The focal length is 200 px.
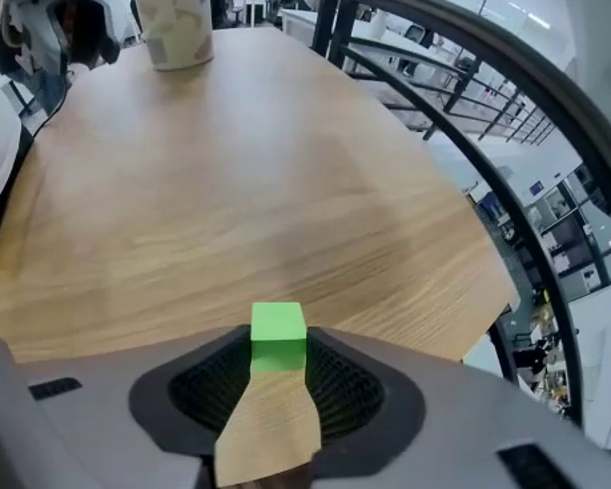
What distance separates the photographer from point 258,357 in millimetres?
114

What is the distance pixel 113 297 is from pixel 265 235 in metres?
0.172

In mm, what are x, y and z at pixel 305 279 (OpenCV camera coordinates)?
(0, 34, 200)

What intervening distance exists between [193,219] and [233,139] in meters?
0.139

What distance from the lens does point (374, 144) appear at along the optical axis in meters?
0.313

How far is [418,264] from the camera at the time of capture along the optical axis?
0.773 feet

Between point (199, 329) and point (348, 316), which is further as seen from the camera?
point (348, 316)

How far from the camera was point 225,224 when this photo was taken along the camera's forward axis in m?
0.203

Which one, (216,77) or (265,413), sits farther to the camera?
(216,77)

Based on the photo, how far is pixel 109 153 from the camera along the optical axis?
8.05 inches

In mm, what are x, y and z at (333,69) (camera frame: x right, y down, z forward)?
(88, -463, 433)

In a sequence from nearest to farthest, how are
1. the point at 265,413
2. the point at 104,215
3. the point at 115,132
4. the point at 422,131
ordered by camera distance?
1. the point at 265,413
2. the point at 104,215
3. the point at 115,132
4. the point at 422,131

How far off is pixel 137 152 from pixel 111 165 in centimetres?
4.5

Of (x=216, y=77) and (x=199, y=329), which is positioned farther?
(x=216, y=77)

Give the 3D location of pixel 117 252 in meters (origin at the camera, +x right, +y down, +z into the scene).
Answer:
(-0.200, 0.012, 0.163)

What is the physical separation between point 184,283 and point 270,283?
0.084 meters

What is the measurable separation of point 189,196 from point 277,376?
0.689 ft

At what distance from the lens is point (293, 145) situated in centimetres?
27.2

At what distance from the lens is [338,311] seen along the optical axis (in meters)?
0.194

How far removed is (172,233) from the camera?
18.6 cm

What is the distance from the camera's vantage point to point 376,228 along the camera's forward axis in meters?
0.243

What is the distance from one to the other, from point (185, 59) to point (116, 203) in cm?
42.7

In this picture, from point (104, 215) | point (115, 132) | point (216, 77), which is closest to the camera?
point (104, 215)
